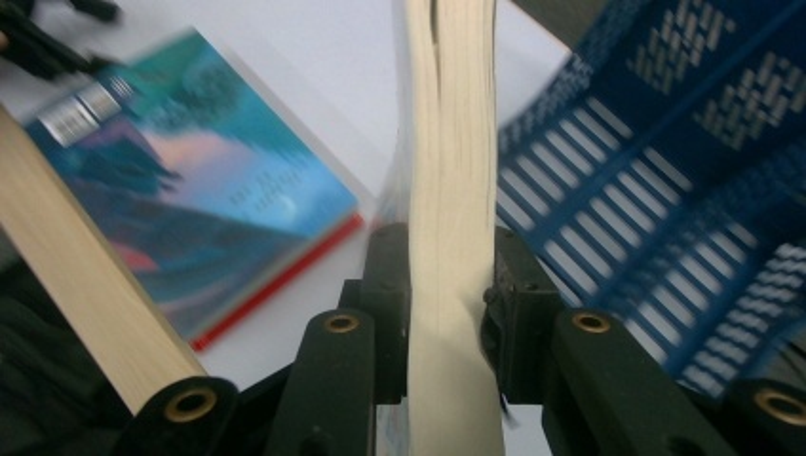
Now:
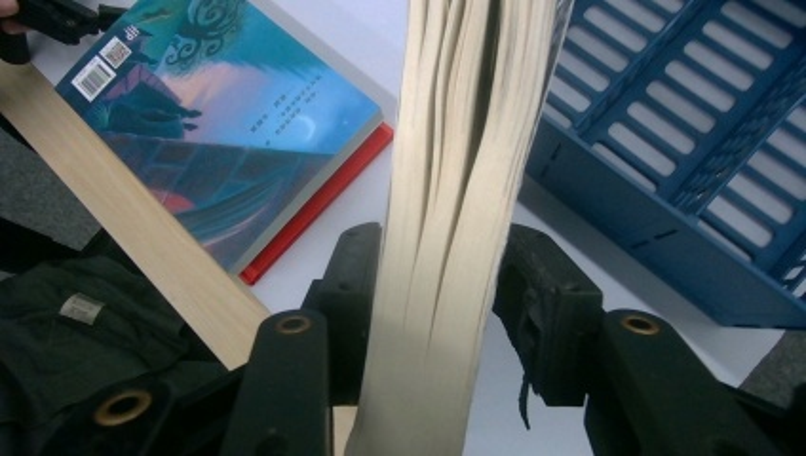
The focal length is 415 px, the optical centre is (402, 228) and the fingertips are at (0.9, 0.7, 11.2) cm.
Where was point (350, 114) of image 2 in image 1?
[329, 202]
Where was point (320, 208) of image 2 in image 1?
[285, 285]
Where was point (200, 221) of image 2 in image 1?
[160, 282]
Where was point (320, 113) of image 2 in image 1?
[301, 196]
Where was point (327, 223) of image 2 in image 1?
[289, 300]
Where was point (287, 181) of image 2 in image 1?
[259, 256]
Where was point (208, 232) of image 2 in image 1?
[166, 294]
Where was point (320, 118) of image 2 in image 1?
[300, 201]
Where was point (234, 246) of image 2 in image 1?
[193, 311]
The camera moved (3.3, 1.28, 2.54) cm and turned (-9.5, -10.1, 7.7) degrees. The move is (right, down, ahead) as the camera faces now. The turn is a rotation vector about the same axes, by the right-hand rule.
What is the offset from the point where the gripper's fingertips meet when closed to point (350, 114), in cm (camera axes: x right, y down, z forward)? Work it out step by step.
Same point in image 1: (329, 202)
Lens distortion: small
Corrected for the turn = (329, 202) rotated by (9.5, 10.1, -7.7) degrees = (395, 138)
Disparity in x = 395 − 350 = 45 px
Pixels from centre = 395 − 402 = -7 px
Depth = (focal length × move right − pixels from centre × move ahead) / disparity = (415 × 3.3 − (-7) × 2.54) / 45 = (1369.5 − (-17.78)) / 45 = 1387.28 / 45 = 30.8 cm
Right of the camera = (x − centre x) × depth / focal length = (350 − 402) × 30.8 / 415 = -3.9 cm
Down from the camera = (y − centre y) × depth / focal length = (114 − 228) × 30.8 / 415 = -8.5 cm
From the fingertips = (right, down, depth) − fingertips = (-3.9, -8.5, 30.8) − (0.9, 0.7, 11.2) = (-4.8, -9.2, 19.6) cm
If I closed now, would that point be between the fingertips? no
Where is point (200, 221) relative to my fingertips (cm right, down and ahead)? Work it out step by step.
Same point in image 1: (160, 282)
Lens distortion: small
Corrected for the turn = (160, 282) rotated by (9.5, 10.1, -7.7) degrees = (256, 236)
Disparity in x = 256 − 200 = 56 px
Pixels from centre = 256 − 402 = -146 px
Depth = (focal length × move right − pixels from centre × move ahead) / disparity = (415 × 3.3 − (-146) × 2.54) / 56 = (1369.5 − (-370.84)) / 56 = 1740.34 / 56 = 31.1 cm
Right of the camera = (x − centre x) × depth / focal length = (200 − 402) × 31.1 / 415 = -15.1 cm
Down from the camera = (y − centre y) × depth / focal length = (221 − 228) × 31.1 / 415 = -0.5 cm
From the fingertips = (right, down, depth) − fingertips = (-15.1, -0.5, 31.1) − (0.9, 0.7, 11.2) = (-16.0, -1.2, 19.9) cm
If I closed now, would that point be between the fingertips? no
